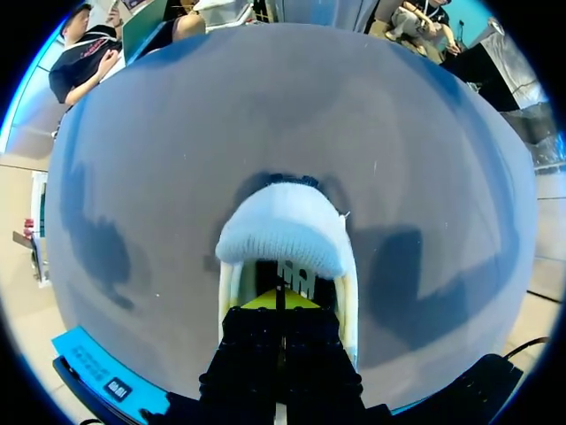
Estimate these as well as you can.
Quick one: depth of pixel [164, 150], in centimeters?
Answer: Roughly 17.7cm.
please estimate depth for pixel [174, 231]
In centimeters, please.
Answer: Roughly 17.6cm.
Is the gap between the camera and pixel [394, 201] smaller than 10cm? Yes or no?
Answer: No.
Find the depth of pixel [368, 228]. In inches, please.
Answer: Roughly 6.4in.
